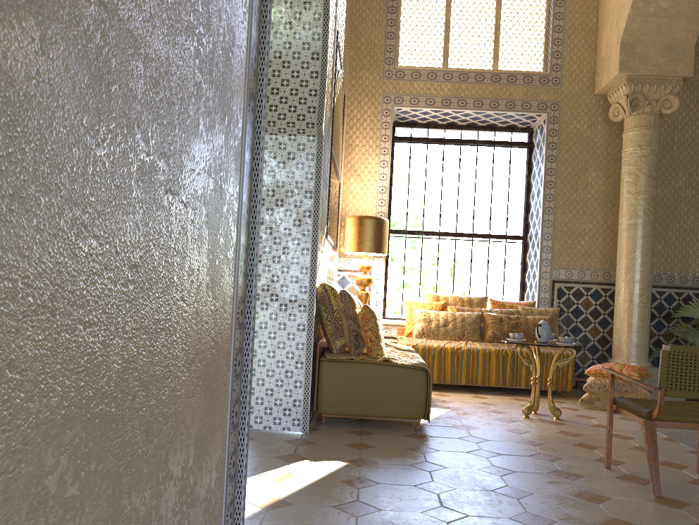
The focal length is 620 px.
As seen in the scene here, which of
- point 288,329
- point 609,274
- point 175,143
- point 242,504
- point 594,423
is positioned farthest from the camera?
point 609,274

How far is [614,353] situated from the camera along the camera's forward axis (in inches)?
417

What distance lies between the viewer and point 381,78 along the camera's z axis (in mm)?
11696

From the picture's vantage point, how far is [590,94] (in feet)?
37.9

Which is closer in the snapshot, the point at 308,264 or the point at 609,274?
the point at 308,264

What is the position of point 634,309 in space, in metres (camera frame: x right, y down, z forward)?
(4.76, 0.79, 10.41)

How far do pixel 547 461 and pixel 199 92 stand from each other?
5.03 meters

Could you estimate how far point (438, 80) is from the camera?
11.7m

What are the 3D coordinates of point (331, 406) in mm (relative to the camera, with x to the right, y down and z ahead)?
(-198, 1590, 6810)

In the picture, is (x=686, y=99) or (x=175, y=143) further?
(x=686, y=99)

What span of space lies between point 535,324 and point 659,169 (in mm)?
3775

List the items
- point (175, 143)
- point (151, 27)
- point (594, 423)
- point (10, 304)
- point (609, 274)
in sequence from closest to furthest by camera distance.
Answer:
1. point (10, 304)
2. point (151, 27)
3. point (175, 143)
4. point (594, 423)
5. point (609, 274)

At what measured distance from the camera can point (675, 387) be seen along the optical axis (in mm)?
4989

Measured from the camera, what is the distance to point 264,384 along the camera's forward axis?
21.2ft

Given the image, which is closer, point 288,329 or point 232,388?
point 232,388

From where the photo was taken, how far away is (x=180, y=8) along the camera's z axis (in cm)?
187

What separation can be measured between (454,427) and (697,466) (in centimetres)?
249

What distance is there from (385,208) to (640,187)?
4.33m

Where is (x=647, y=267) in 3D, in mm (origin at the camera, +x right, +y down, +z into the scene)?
(4991, 80, 10456)

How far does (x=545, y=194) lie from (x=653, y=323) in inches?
120

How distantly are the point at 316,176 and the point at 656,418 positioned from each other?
3.88m

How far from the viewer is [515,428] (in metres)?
7.28

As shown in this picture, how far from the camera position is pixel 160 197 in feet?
5.75
